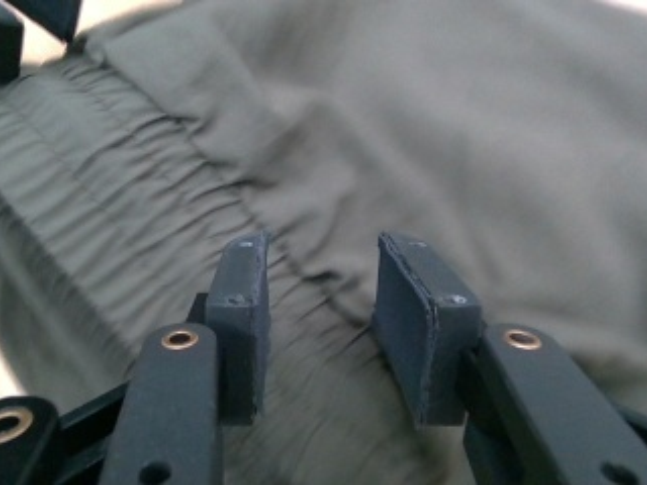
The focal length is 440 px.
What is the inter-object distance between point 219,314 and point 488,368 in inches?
1.64

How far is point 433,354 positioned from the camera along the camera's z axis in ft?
0.242

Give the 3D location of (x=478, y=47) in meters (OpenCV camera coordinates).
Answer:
(0.070, -0.089, 0.206)

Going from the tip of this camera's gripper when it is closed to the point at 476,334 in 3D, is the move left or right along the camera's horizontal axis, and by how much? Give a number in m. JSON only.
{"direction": "right", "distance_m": 0.025}

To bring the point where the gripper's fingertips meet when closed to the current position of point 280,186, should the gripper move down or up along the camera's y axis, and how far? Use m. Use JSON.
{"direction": "up", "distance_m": 0.027}

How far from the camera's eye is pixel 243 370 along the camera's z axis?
71 mm

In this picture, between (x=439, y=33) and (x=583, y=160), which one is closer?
(x=583, y=160)

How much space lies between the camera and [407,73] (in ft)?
0.640

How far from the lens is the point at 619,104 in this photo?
0.185 metres

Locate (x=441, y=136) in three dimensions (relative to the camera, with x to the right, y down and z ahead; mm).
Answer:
(46, -42, 178)

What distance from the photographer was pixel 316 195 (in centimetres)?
15.8

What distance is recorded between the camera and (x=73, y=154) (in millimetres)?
139

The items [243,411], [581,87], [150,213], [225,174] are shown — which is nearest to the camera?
[243,411]

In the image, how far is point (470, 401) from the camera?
0.236 feet

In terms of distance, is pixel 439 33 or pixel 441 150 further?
pixel 439 33

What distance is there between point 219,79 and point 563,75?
0.145m

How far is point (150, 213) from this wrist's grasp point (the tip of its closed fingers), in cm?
5.7

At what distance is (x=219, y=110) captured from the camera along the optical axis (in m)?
0.165

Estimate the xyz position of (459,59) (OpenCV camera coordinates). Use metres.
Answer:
(0.061, -0.082, 0.202)

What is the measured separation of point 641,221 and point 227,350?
14.3 cm

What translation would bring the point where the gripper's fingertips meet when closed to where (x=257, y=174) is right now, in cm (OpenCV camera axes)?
(-2.4, -3.1, 4.6)

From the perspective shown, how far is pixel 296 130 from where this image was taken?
171 millimetres

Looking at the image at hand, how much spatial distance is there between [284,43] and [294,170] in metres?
0.073

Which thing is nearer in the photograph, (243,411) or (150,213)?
(243,411)

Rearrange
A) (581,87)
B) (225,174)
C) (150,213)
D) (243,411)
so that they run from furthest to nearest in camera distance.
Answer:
(581,87) > (225,174) > (150,213) > (243,411)

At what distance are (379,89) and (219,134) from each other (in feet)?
0.241

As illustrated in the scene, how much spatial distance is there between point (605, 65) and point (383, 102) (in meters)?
0.096
